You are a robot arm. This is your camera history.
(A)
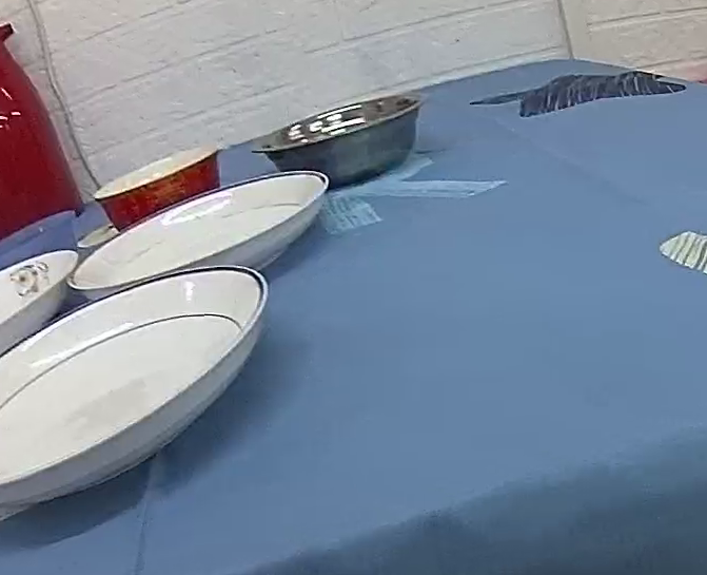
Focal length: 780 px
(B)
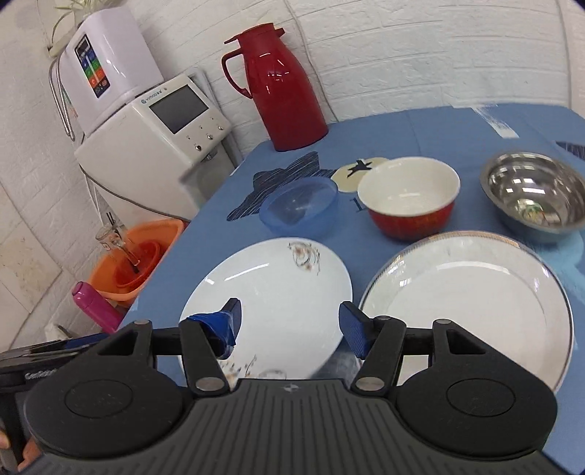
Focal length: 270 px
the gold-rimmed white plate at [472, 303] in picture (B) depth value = 187 mm.
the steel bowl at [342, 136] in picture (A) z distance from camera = 575 mm.
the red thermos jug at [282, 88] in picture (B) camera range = 520 mm.
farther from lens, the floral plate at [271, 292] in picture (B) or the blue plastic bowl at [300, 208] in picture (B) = The blue plastic bowl.
